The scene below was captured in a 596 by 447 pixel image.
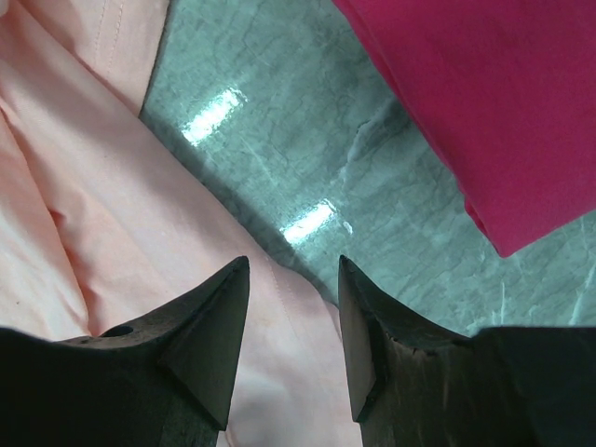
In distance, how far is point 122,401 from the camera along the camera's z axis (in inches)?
2.21

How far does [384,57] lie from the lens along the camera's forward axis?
0.13 metres

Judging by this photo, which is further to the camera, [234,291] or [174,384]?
[234,291]

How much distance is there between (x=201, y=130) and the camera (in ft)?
0.62

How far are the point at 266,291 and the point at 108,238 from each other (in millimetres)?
104

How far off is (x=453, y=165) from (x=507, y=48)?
1.75 inches

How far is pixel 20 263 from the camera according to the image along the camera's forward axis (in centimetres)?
23.7

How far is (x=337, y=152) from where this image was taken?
7.48 inches

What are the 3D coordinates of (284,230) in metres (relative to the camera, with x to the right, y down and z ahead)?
(-0.012, 0.005, 0.212)

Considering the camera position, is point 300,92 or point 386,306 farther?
point 300,92

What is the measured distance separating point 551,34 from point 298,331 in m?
0.20

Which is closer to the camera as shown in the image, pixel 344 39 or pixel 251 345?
pixel 344 39

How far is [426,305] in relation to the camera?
0.749ft

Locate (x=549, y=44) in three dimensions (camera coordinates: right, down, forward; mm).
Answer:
(87, -63, 129)

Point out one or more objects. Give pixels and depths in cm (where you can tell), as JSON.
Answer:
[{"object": "crimson-pink shirt", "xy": [484, 102], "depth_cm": 13.6}, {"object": "salmon cloth", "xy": [84, 186]}]

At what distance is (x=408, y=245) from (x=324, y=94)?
9.6 centimetres

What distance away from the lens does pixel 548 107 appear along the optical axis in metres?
0.14

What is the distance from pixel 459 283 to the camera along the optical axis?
0.22m
